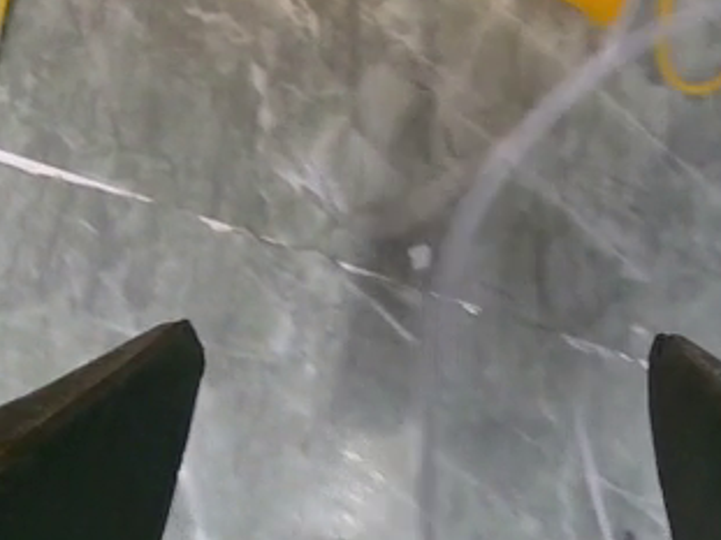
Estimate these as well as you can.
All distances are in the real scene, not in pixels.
Measured point to point, the spot at pixel [562, 371] and the spot at pixel [302, 443] are 7 centimeters apart.
The estimated distance from the spot at pixel [344, 168] to the spot at pixel [195, 246] is 5 centimeters.
The distance from the camera to the spot at pixel [337, 28] is 25 centimeters.
